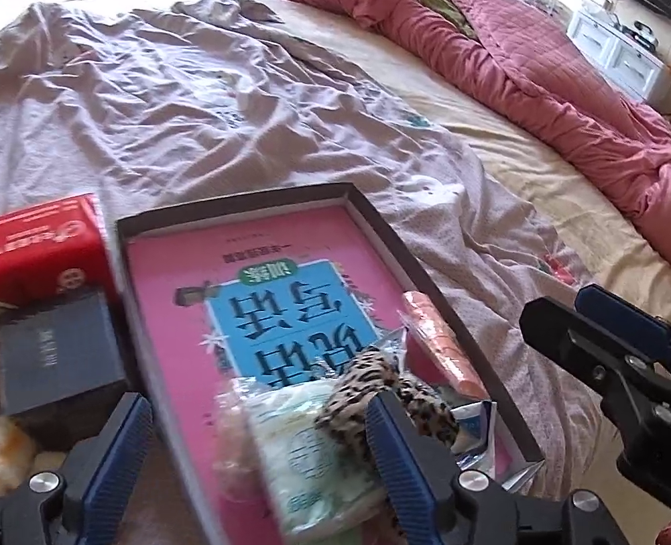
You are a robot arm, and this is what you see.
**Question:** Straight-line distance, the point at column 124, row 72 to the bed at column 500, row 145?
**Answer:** ~24.4 in

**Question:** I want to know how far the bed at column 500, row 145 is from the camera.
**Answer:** ~25.6 in

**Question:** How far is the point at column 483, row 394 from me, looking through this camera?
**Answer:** ~10.2 in

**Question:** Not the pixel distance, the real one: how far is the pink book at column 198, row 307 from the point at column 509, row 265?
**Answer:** ~12.7 in

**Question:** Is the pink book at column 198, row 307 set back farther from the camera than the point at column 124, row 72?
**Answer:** Nope

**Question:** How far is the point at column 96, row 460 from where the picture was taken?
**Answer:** ~2.9 in

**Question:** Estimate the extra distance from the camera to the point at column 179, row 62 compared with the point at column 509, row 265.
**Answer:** ~5.9 in

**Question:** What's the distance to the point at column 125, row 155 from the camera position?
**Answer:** ~15.6 in

